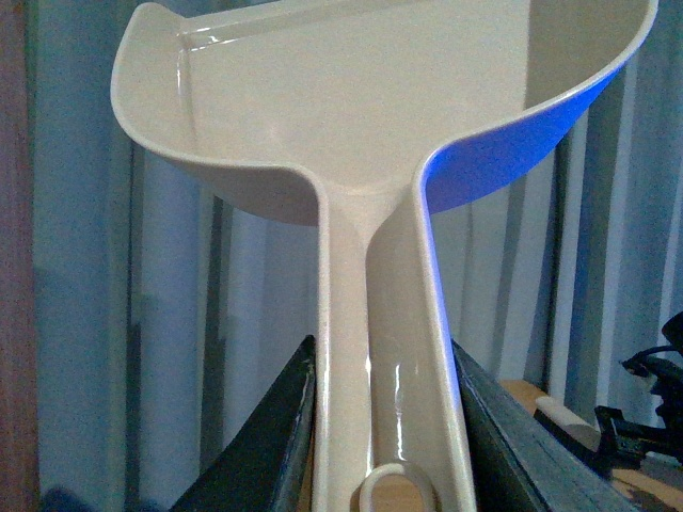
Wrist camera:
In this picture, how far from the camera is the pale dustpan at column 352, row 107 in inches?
8.0 inches.
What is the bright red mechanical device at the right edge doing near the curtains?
The mechanical device at the right edge is black, not red.
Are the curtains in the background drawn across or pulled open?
Drawn across
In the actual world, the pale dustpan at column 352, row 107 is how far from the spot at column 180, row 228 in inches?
19.6 inches.
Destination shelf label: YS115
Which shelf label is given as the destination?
YS115
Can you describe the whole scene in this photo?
A large cream-coloured object shaped like a dustpan fills the foreground, with black gripper fingers on either side of its narrow handle. Behind it hang long pleated curtains. At the right there is a black mechanical device near a wooden-looking surface with a pale rounded object on it.
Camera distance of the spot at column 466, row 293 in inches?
31.7 inches.
